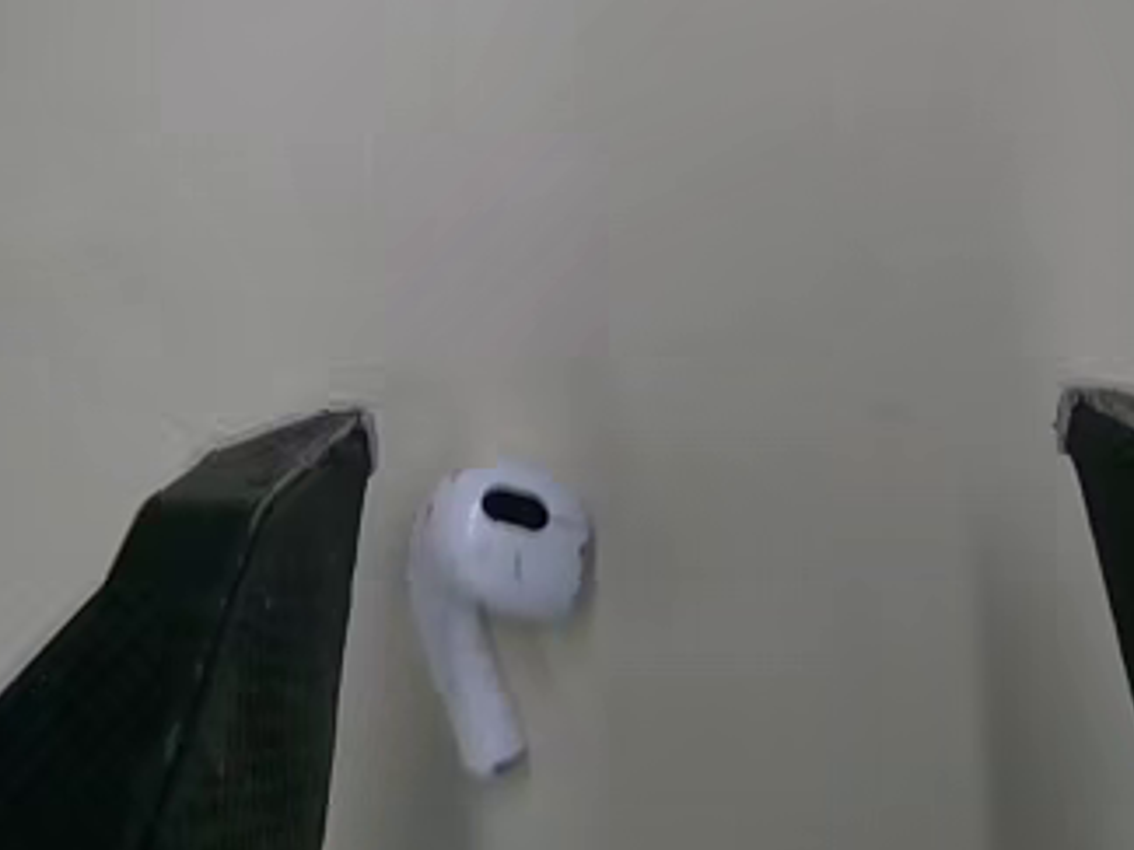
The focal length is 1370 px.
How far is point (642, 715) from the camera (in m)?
0.136
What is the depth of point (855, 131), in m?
0.145
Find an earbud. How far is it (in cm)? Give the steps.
Location: (495, 575)
Opposite edges: (500, 466), (500, 774)
Span in pixels = 774 - 466 = 308 px
True span ≈ 3.0 cm
Depth = focal length × true span / span in pixels = 1370 × 3.0 / 308 = 13.3 cm
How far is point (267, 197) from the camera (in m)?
0.140
